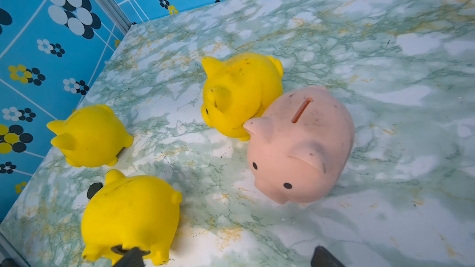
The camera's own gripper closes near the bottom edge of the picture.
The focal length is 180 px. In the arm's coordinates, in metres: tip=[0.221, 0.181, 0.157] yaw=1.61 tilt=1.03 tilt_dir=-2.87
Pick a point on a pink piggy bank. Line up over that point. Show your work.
Pink piggy bank: pixel (301, 141)
Spot straight below the gripper: (267, 263)
Offset right in the picture ≈ 0.053 m
Offset up in the picture ≈ 0.083 m
Picture right, in the arm's axes = (cos(yaw), sin(yaw)) = (cos(1.61), sin(1.61)) = (-0.039, 0.999)
Picture up, in the arm's axes = (-sin(yaw), cos(yaw)) = (-0.999, -0.039)
Move = offset right * picture right + offset up * picture up = 0.053 * (-0.039, 0.999) + 0.083 * (-0.999, -0.039) = (-0.085, 0.050) m
Goal = tip + move = (0.221, 0.181) + (-0.085, 0.050) = (0.136, 0.231) m
Distance to move = sqrt((-0.085)^2 + 0.050^2) = 0.099 m
Lined up before the move (within 0.02 m)? 0.099 >= 0.02, so no
